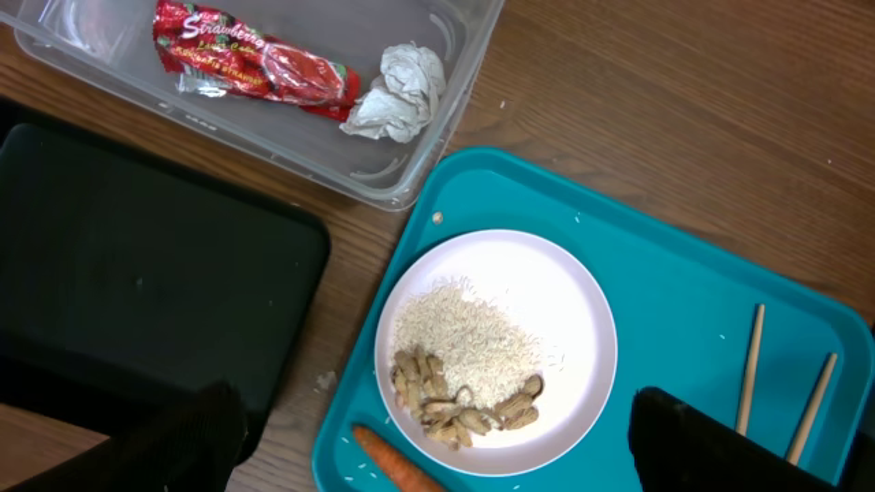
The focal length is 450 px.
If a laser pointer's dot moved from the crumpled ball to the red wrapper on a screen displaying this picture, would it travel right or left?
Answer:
left
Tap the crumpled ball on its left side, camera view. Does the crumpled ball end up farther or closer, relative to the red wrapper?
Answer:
farther
